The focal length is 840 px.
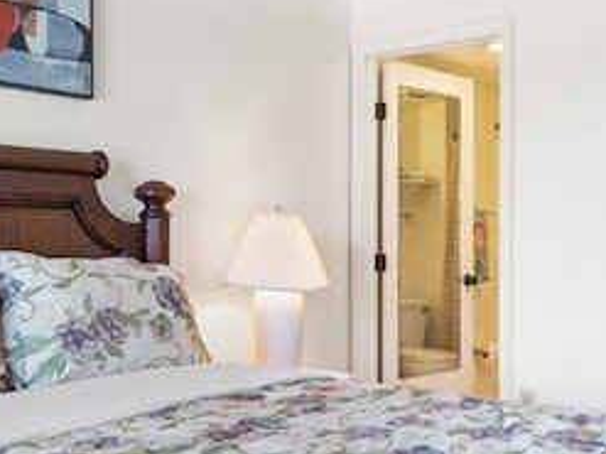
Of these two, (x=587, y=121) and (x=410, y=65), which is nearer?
(x=587, y=121)

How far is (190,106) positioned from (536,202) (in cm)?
150

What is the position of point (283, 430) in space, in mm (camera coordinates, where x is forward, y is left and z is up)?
(1750, 38, -422)

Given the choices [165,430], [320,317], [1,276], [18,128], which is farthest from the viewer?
[320,317]

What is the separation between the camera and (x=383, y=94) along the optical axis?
14.1ft

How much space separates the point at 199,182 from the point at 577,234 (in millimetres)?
1560

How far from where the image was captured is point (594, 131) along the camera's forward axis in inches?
134

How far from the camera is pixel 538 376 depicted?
3.55m

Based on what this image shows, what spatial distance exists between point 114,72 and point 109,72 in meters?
0.02

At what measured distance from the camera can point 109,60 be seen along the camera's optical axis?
3.09 m

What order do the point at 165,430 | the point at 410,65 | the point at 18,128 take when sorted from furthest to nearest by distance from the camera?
the point at 410,65, the point at 18,128, the point at 165,430

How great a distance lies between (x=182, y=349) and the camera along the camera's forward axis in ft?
8.30

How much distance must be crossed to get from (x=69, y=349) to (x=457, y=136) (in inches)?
141

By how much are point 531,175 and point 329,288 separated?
1.11m

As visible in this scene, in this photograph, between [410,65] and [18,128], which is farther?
[410,65]

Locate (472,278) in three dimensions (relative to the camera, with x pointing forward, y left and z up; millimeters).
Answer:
(5126, -1043, -316)

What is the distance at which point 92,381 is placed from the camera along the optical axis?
2.19 metres

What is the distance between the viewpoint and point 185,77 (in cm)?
337

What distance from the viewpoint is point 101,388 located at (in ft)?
6.85

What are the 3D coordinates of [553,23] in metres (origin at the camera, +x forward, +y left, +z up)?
(3.53, -1.06, 0.86)

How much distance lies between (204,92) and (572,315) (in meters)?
1.77

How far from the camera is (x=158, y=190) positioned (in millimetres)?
3042

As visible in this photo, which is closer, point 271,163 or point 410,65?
point 271,163
